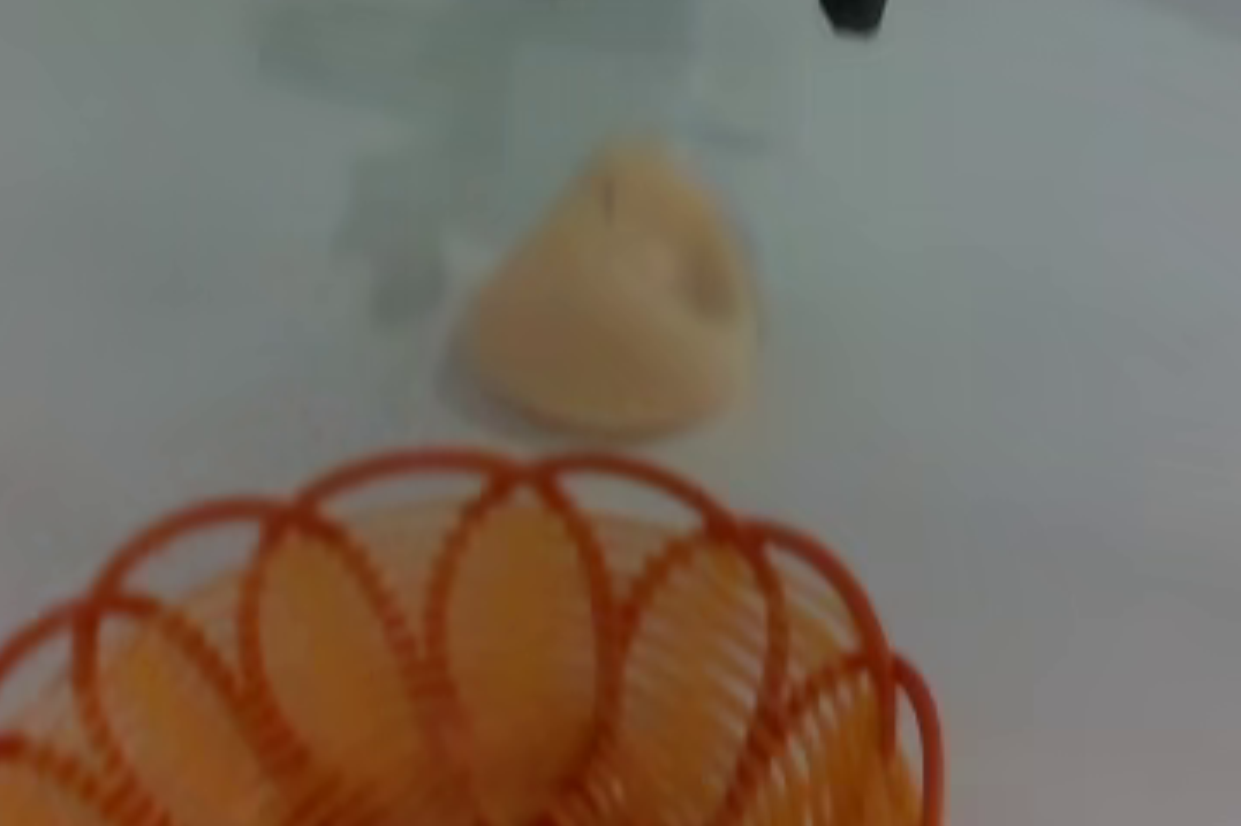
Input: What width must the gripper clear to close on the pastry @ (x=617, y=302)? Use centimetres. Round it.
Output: roughly 5 cm
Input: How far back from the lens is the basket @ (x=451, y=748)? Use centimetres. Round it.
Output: 32 cm from the camera.
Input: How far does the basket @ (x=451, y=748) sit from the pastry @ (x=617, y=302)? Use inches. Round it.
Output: Approximately 4 in.
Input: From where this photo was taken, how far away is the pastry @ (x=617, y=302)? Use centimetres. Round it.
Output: The camera is 41 cm from the pastry @ (x=617, y=302).
